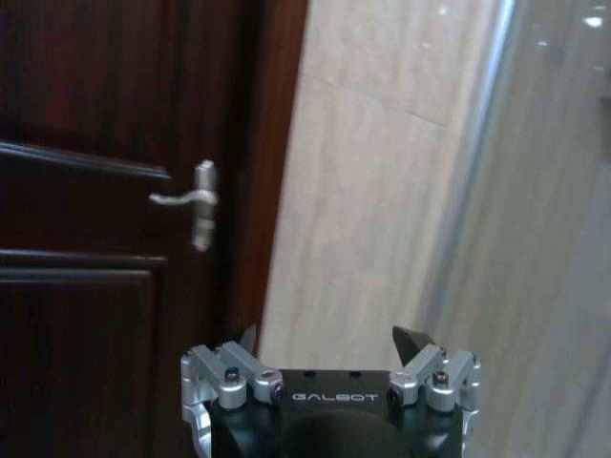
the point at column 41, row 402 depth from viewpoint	627 millimetres
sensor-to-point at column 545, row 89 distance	723 millimetres
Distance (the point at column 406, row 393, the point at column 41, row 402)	792 millimetres
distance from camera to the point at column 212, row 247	700 millimetres
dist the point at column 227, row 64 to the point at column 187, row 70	78 millimetres
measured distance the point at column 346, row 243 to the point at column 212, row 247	310 millimetres
